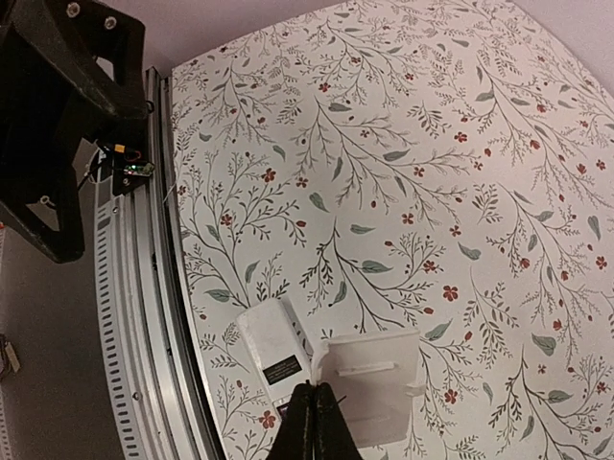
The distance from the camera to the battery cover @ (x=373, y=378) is 9.5cm.
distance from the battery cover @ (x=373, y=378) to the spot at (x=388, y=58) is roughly 48.2cm
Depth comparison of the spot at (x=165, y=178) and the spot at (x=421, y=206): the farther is the spot at (x=165, y=178).
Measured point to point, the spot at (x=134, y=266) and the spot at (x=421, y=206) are 37.2cm apart.
